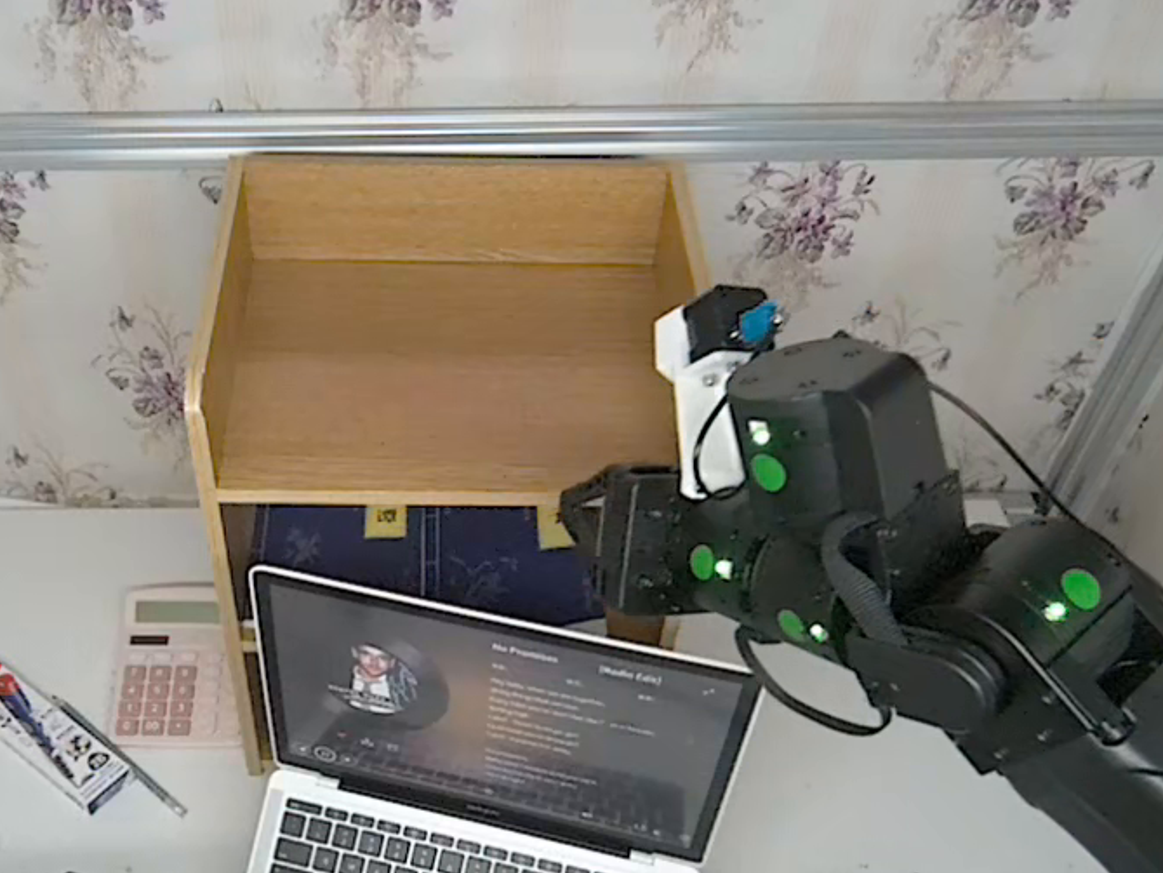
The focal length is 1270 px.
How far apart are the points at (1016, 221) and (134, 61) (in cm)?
72.5
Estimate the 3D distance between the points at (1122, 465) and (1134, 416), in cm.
5.1
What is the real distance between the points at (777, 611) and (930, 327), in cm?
75.3
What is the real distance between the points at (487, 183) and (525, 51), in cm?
12.8
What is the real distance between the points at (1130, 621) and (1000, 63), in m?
0.701
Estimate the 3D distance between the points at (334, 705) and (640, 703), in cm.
20.2
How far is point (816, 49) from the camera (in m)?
0.951
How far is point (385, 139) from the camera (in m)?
0.978
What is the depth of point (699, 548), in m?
0.553
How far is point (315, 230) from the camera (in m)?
0.930
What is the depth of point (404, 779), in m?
0.899
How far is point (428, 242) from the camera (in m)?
0.933
